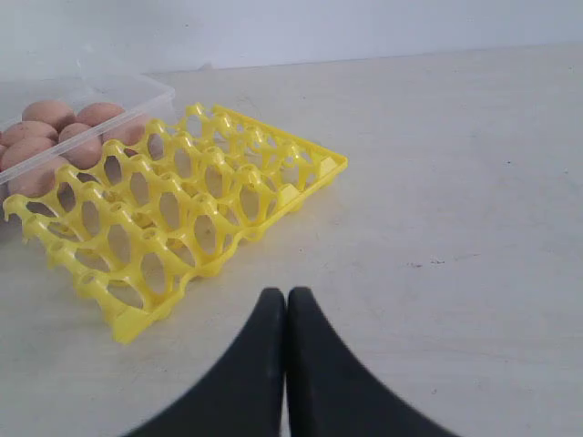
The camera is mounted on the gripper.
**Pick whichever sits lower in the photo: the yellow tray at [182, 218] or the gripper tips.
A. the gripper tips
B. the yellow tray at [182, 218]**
A

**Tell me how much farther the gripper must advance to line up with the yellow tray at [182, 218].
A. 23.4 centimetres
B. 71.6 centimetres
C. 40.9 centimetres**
A

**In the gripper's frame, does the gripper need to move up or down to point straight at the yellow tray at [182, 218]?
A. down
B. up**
A

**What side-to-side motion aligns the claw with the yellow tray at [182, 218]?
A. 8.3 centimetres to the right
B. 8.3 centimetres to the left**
B

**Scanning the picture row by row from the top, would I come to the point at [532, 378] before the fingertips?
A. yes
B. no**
B

